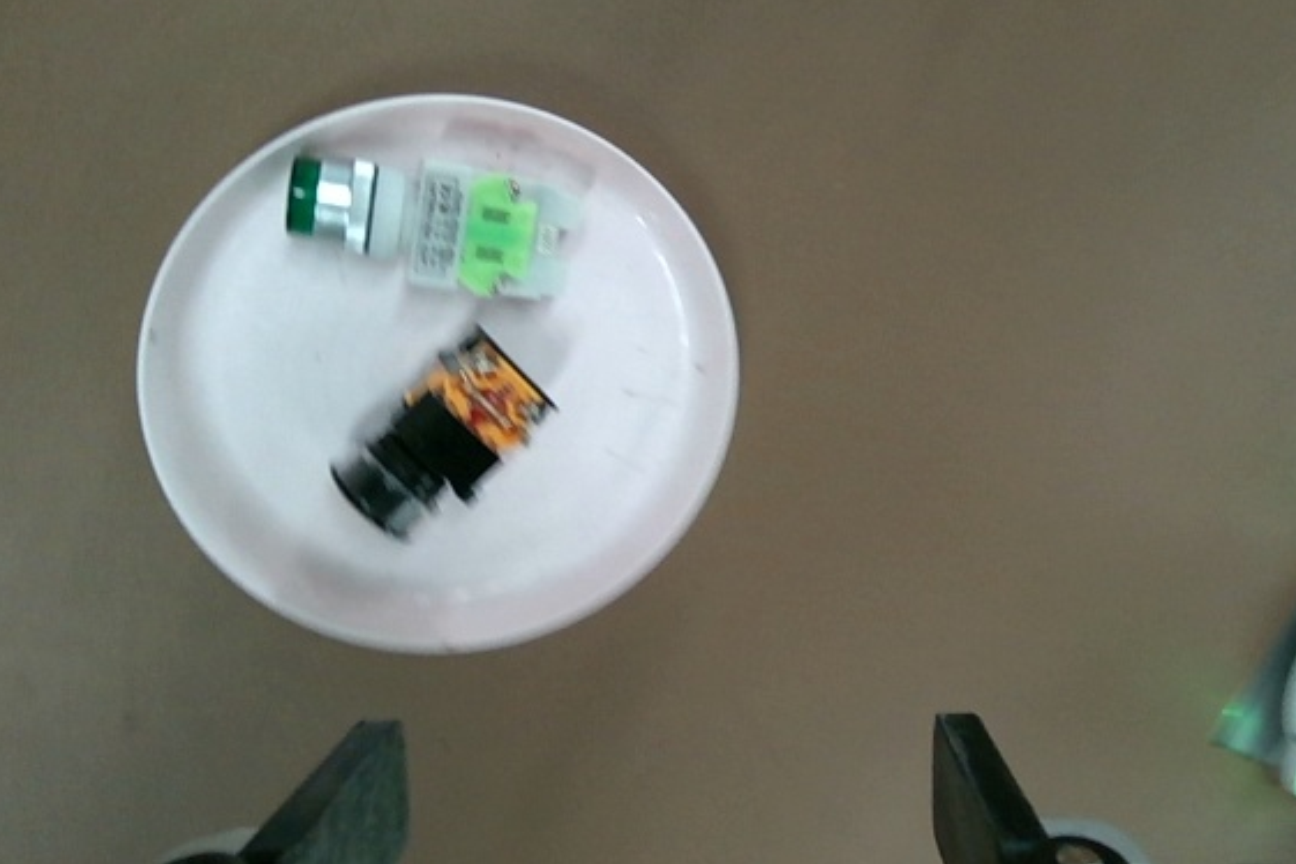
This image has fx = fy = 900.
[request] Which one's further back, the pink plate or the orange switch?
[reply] pink plate
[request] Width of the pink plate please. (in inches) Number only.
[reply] 7.4
